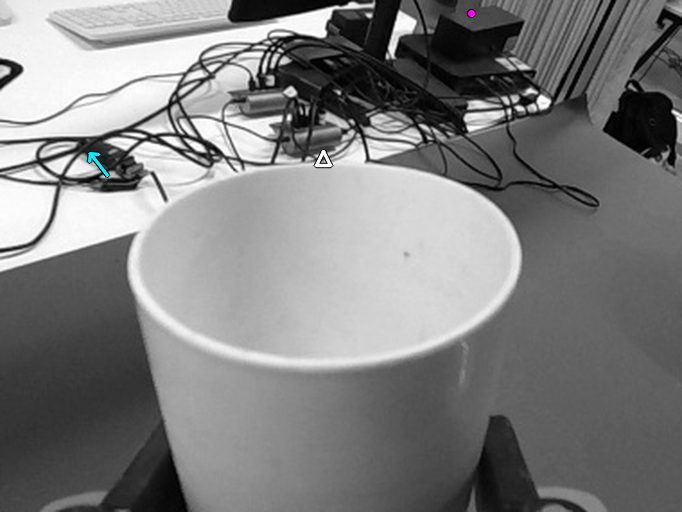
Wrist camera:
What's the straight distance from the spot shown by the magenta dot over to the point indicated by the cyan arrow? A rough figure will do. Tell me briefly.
Estimated: 0.83 m.
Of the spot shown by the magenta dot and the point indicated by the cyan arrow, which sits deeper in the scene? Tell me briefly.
Farther: the spot shown by the magenta dot
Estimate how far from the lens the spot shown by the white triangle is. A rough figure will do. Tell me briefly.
1.00 m from the camera.
